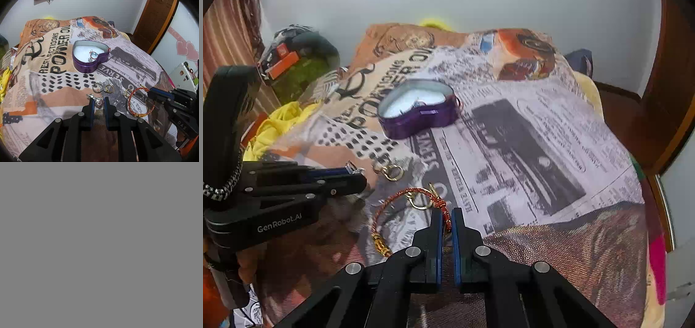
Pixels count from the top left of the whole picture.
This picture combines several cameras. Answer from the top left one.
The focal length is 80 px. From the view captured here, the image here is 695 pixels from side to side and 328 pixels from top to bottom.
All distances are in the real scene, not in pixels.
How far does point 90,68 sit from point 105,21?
2.114ft

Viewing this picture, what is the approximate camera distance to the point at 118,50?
0.788ft

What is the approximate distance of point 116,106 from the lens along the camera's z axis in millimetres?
134

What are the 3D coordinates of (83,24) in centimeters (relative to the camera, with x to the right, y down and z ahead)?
(-12.9, -43.2, 46.7)

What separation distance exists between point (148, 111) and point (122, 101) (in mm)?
64

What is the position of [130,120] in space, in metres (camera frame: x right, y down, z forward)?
(0.033, 0.044, 0.069)

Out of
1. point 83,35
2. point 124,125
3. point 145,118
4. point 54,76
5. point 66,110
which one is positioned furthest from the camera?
point 83,35

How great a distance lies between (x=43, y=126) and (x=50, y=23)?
58.0 centimetres

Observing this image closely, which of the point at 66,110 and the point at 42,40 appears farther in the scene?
the point at 42,40

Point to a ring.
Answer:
[93,55]

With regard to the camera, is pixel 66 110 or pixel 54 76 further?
pixel 54 76

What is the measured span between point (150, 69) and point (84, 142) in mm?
260

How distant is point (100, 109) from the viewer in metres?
0.126

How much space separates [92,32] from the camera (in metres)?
0.298

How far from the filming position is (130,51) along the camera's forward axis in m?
0.250

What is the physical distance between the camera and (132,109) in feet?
0.427

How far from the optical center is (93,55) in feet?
0.585

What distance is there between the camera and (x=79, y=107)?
0.110 meters
